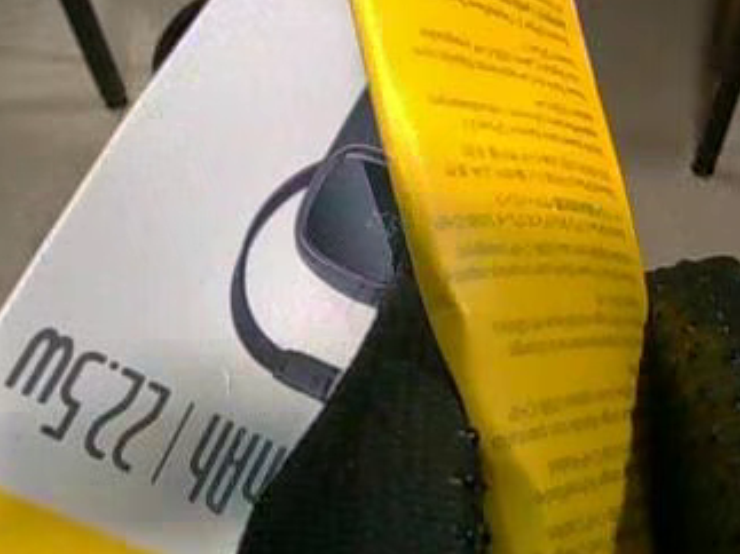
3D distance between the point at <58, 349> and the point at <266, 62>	0.044 meters
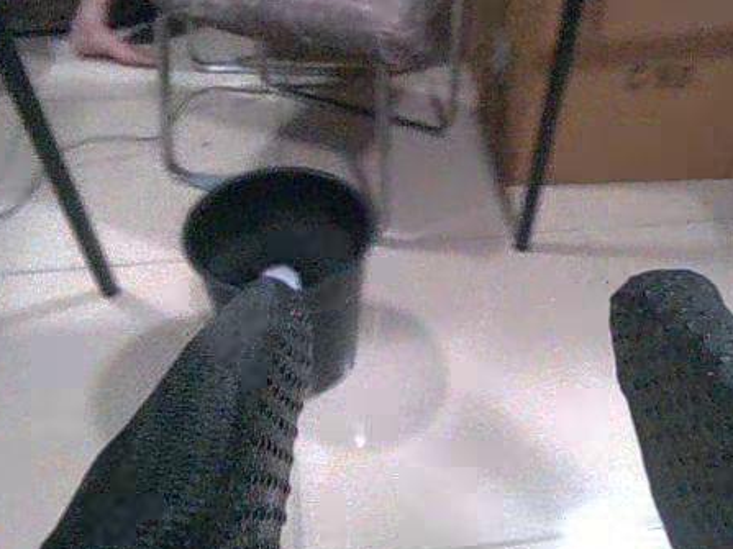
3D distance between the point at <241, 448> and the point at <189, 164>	1.271 meters
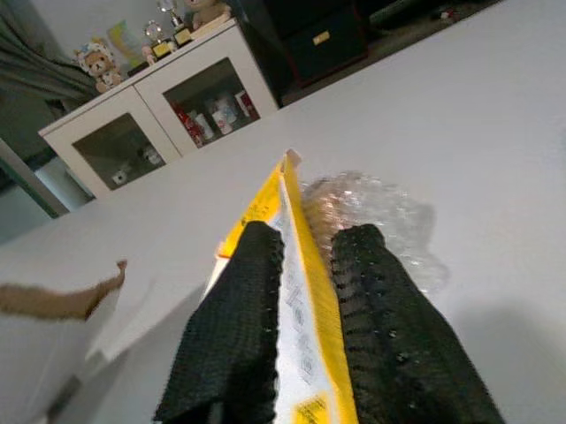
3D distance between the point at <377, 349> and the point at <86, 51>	1.558 meters
